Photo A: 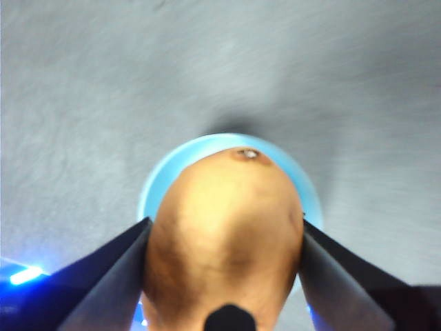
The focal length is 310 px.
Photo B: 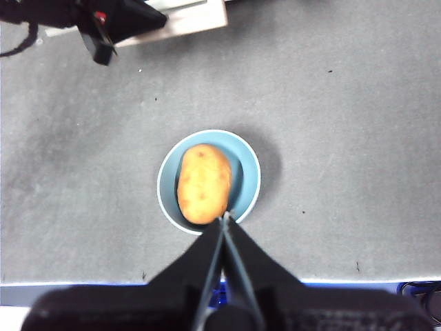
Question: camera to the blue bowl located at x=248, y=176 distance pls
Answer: about 366 millimeters

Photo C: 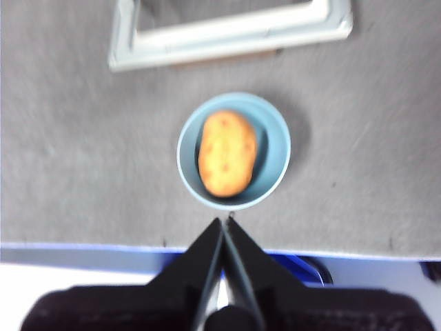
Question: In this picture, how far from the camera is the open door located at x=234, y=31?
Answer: about 373 millimeters

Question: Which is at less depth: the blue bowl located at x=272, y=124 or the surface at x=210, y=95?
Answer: the blue bowl located at x=272, y=124

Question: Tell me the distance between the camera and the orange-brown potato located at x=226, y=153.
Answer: about 305 millimeters

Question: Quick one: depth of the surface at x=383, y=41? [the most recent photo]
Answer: about 344 millimeters

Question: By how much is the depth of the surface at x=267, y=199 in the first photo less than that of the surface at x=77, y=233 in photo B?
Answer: 333 millimeters

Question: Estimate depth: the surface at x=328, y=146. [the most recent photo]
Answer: about 341 millimeters

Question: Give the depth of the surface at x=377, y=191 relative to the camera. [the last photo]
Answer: about 319 millimeters

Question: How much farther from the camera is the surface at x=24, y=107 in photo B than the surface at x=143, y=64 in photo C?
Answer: 116 millimeters

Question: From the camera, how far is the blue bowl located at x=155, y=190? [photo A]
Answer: about 215 millimeters

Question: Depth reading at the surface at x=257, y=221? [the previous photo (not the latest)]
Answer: about 368 millimeters

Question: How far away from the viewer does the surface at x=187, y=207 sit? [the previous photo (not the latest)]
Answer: about 334 millimeters

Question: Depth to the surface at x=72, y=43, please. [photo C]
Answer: about 478 millimeters

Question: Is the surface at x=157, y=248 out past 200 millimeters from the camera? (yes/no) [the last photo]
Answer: yes

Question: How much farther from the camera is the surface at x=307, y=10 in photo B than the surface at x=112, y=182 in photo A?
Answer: 169 millimeters

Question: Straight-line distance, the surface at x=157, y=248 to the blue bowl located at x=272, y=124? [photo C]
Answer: about 203 millimeters

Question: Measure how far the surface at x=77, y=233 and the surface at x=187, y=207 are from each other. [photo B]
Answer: about 195 millimeters

